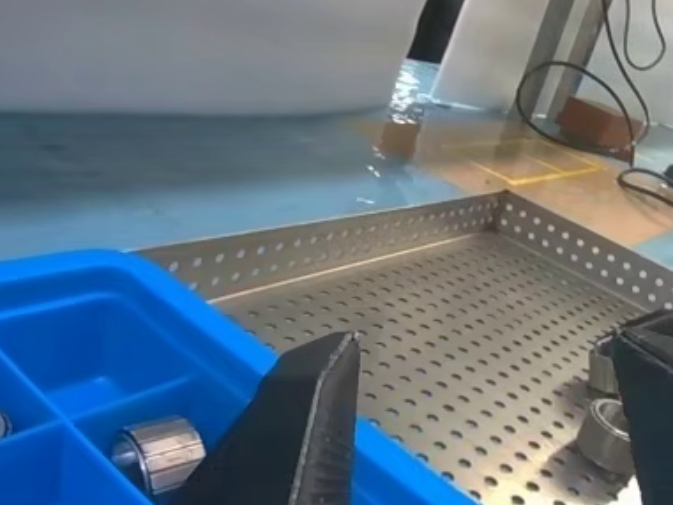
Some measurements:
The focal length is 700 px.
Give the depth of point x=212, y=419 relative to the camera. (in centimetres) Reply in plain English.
Point x=212, y=419 has a depth from the camera of 26.9 centimetres.
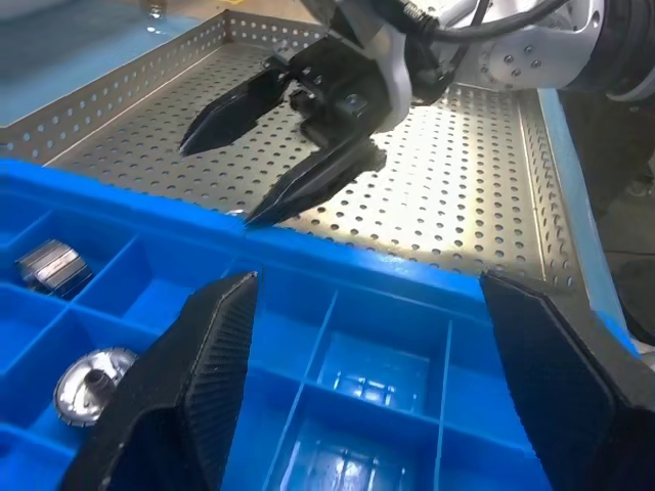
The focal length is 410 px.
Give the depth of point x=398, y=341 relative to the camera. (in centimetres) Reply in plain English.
Point x=398, y=341 has a depth from the camera of 20.7 centimetres.
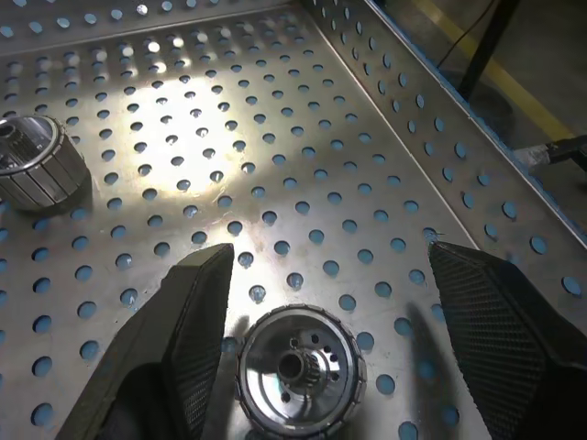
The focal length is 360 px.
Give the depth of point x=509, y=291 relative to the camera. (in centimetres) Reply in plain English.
Point x=509, y=291 has a depth from the camera of 7.1 centimetres.
